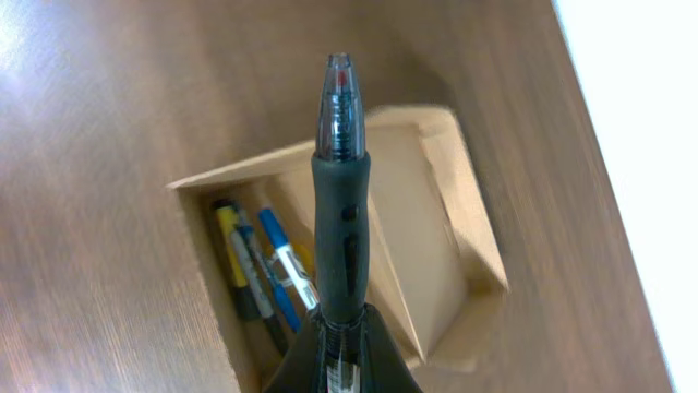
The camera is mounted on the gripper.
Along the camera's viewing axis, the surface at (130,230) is 13 in out.
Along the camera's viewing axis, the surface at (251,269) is 13 in out.
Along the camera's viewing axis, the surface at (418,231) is 13 in out.
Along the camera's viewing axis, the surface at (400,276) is 11 in out.
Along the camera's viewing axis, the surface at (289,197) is 14 in out.
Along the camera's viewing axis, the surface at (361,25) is 15 in out.
